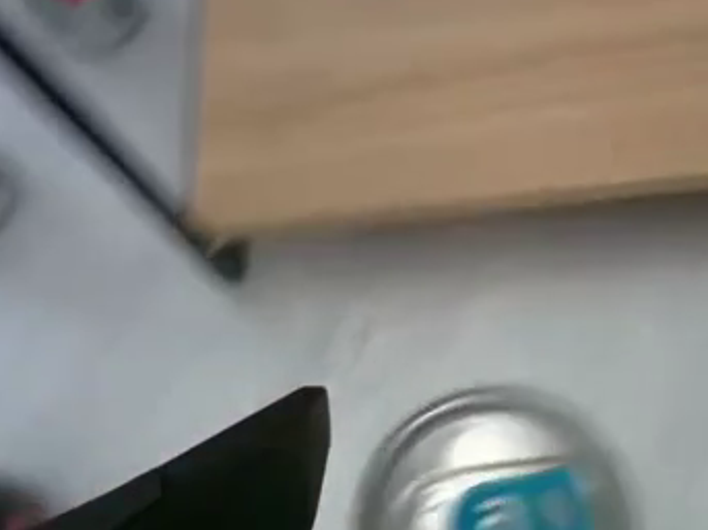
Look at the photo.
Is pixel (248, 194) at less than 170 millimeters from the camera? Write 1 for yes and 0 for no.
0
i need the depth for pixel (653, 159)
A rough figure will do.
233 millimeters.
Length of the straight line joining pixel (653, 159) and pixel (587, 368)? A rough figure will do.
86 millimeters.
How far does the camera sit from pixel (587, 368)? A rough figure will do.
258 millimeters.
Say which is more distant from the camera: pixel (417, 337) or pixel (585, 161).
Pixel (417, 337).
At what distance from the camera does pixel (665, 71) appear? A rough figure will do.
248 millimeters.
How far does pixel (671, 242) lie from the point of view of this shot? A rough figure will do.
273 millimeters.
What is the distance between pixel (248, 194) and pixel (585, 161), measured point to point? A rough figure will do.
124 millimeters.
